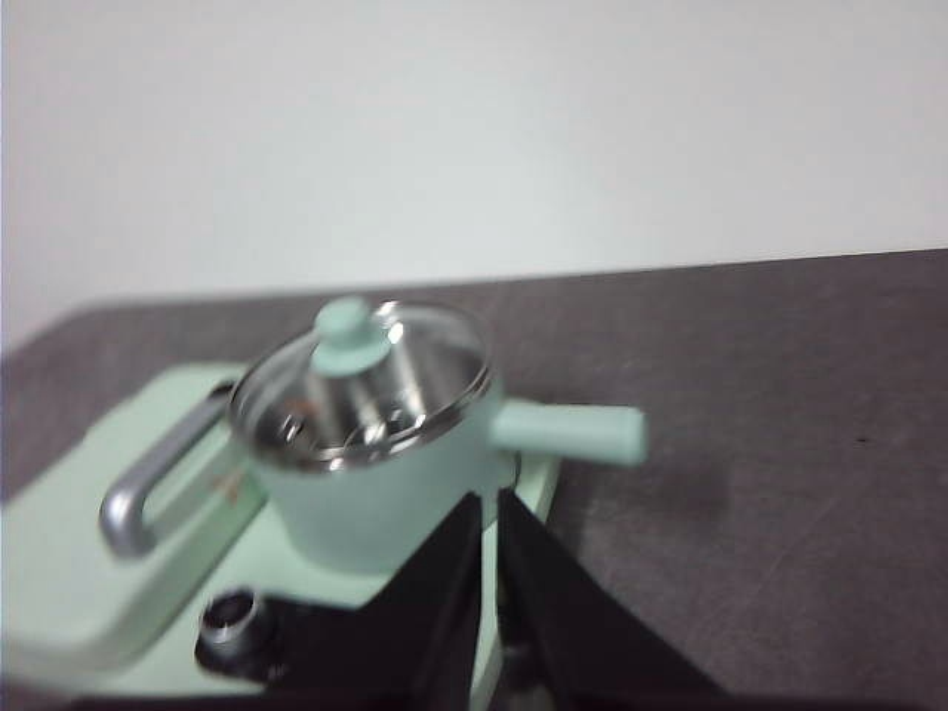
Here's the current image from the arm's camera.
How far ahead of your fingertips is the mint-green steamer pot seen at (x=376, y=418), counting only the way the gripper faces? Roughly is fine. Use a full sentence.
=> Only counting the approach direction, the mint-green steamer pot is forward of the fingertip plane by 0.30 m.
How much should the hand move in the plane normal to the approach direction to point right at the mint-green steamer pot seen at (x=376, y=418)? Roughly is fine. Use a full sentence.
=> To center the mint-green steamer pot seen at (x=376, y=418) on the tool axis, the gripper moves 0.07 m to the left and 0.13 m down.
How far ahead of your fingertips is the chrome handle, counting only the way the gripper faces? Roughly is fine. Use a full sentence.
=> Only counting the approach direction, the chrome handle is forward of the fingertip plane by 0.20 m.
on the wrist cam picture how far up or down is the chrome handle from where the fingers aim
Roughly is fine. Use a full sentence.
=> In the tool frame, the up-or-down offset from the tool line to the chrome handle is 0.16 m down.
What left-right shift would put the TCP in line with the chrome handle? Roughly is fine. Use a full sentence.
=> With respect to the gripper tips, the lateral displacement of the chrome handle is 0.20 m to the left.
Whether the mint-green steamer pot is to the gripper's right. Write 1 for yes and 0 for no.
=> 0
